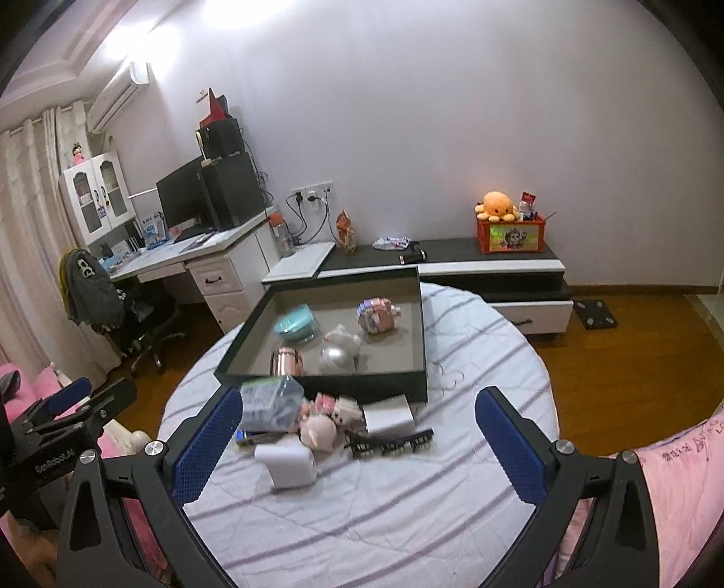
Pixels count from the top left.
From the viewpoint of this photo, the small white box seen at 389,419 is 28 centimeters away.
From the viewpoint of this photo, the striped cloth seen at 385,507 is 21 centimeters away.
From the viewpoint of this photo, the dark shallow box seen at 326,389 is 31 centimeters away.
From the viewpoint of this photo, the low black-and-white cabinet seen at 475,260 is 115 centimeters away.
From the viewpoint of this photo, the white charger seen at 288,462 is 23 centimeters away.
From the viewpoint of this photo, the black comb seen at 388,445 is 26 centimeters away.
